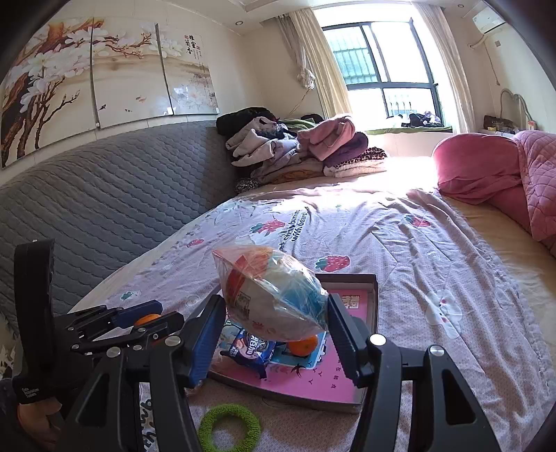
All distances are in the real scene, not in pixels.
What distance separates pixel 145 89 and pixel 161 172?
71.7 centimetres

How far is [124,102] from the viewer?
0.818m

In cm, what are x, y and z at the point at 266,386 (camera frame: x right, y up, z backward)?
(-1.3, -18.3, -22.9)

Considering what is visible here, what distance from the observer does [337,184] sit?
902mm

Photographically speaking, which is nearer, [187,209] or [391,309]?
[391,309]

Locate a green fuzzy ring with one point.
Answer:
[229, 428]

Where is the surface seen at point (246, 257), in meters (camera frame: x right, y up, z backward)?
(-0.016, -0.008, -0.117)

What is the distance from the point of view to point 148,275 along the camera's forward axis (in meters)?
0.575

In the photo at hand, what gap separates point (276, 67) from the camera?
211.0 centimetres

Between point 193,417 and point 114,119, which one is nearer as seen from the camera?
point 193,417

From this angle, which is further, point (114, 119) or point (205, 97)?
point (205, 97)

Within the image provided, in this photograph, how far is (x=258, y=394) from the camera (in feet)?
0.702

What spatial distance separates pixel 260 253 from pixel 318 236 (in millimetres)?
453

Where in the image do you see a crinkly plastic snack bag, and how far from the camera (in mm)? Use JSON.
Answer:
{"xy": [271, 290], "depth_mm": 100}

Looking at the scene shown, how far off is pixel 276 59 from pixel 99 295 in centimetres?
307.9

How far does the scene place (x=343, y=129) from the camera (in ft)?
3.304

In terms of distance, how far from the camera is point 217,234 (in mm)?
742

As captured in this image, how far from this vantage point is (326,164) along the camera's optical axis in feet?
3.708

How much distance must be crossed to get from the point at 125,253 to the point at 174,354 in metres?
0.876
